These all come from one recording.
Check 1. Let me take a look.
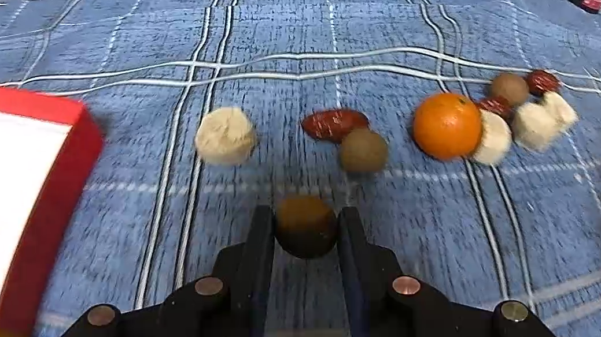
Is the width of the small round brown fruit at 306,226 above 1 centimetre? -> yep
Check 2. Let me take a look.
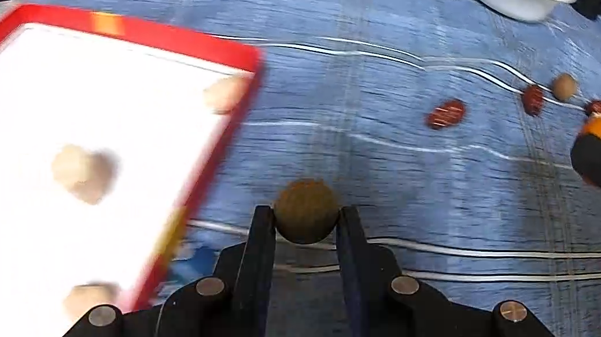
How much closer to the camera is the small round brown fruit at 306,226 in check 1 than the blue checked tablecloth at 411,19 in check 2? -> 19.0 centimetres
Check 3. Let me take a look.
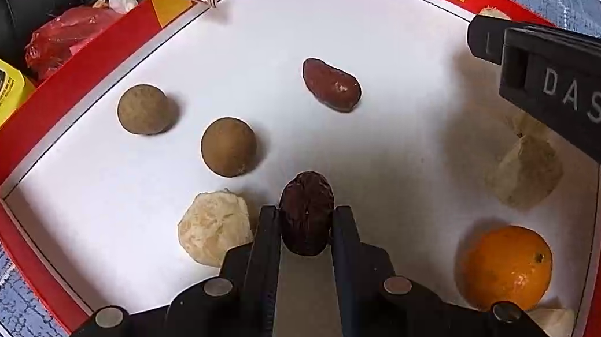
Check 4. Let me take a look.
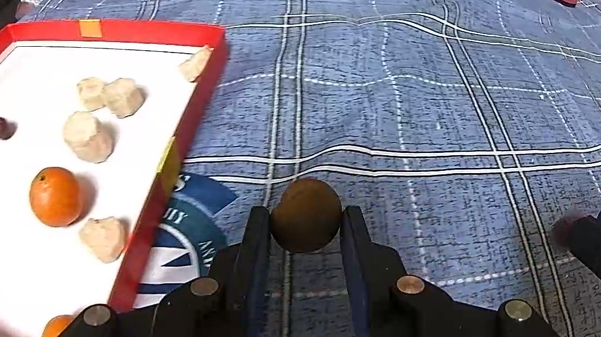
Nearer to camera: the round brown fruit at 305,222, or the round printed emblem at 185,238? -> the round brown fruit
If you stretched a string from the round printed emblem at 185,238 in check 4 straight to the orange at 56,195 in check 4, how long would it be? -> 7.5 centimetres
